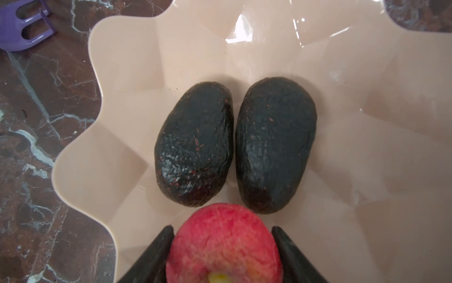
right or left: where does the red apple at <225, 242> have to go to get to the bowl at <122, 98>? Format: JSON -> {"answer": "left"}
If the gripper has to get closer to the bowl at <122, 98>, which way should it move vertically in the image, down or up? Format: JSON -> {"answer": "up"}
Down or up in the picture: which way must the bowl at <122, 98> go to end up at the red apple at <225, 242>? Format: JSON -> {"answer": "down"}
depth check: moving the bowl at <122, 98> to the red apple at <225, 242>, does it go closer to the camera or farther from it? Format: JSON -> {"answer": "closer"}
